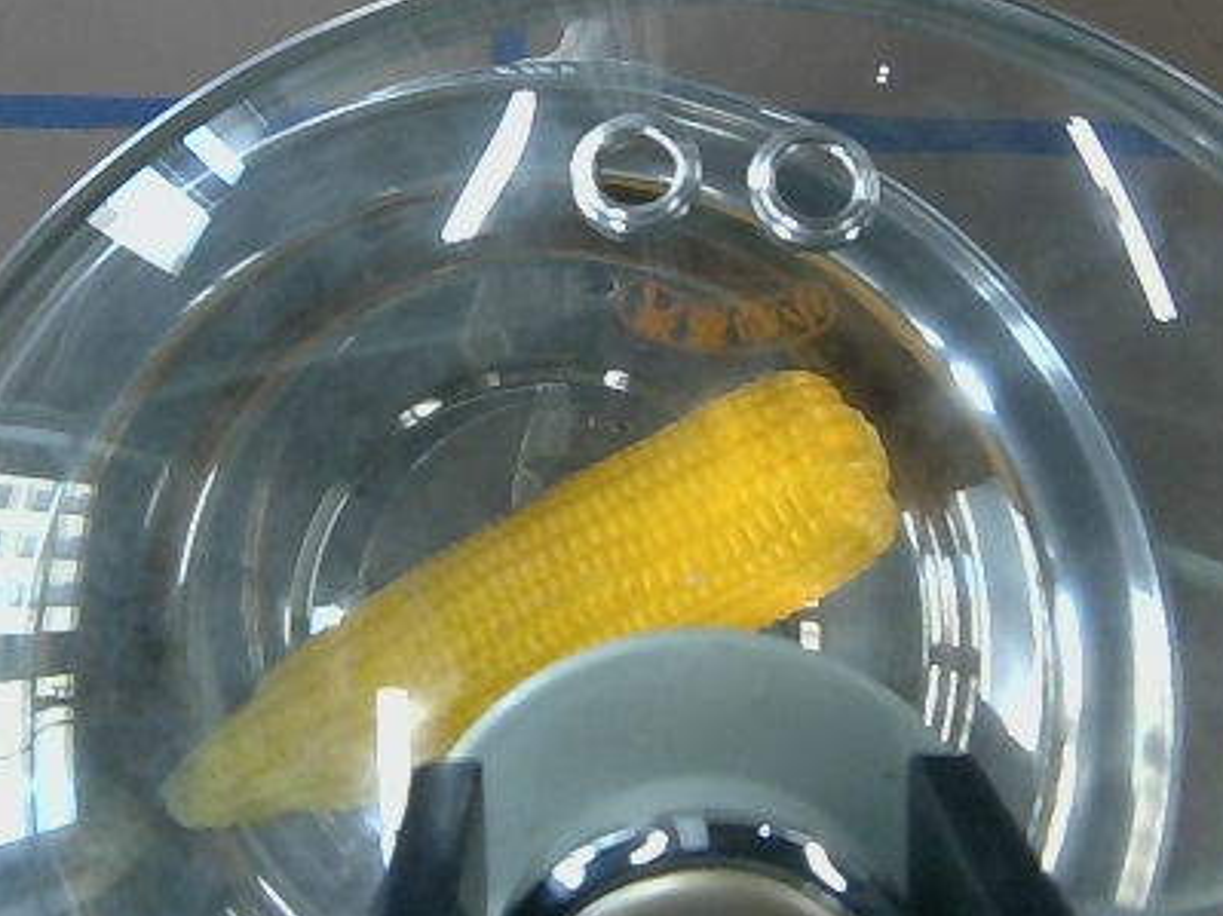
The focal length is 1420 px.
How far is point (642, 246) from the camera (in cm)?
25.9
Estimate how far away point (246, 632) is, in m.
0.26
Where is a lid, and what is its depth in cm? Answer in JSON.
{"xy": [1209, 571], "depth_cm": 26.1}
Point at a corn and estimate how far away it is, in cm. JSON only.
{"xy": [740, 513], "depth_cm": 30.0}
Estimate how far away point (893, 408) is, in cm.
27.9
